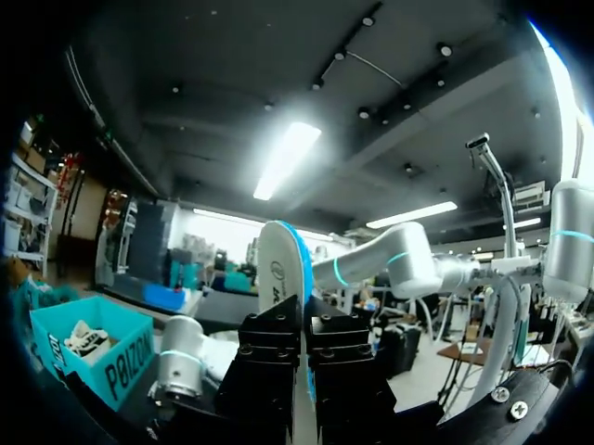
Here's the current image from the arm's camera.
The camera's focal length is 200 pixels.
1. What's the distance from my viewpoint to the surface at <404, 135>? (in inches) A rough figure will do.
It's 75 in away.
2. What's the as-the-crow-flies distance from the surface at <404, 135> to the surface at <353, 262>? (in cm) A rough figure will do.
Around 210 cm.
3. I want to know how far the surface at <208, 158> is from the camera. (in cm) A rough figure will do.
Estimated at 354 cm.
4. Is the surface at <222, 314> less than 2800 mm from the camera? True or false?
True
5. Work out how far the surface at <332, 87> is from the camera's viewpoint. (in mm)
About 1873 mm from the camera.
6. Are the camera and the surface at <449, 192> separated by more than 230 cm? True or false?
True
